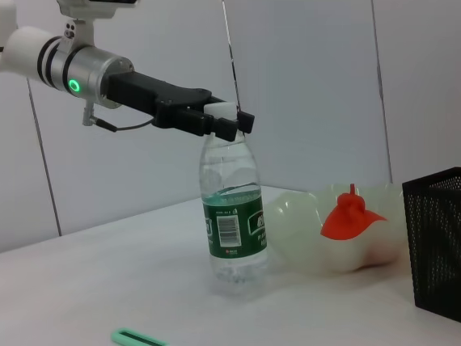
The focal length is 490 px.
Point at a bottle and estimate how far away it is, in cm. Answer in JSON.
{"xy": [228, 175], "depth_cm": 46.3}
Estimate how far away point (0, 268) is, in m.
0.722
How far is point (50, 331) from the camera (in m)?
0.484
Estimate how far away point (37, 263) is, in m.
0.719
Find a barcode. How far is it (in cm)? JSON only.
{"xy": [226, 224], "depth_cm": 46.5}
